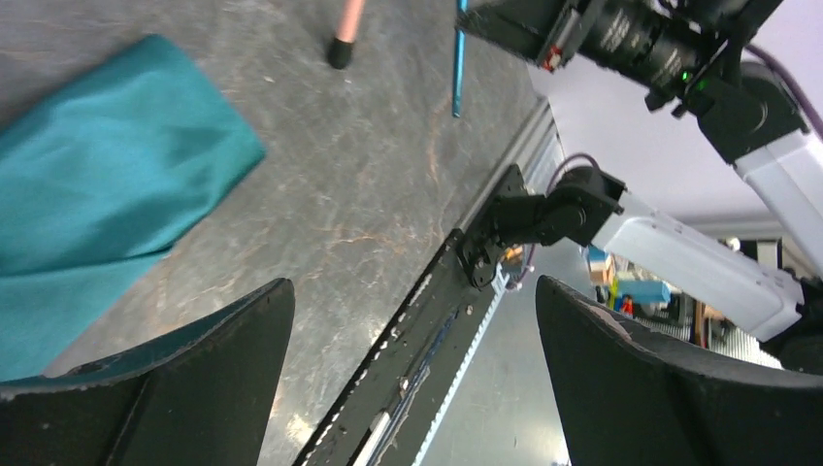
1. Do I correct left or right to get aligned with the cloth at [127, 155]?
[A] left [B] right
A
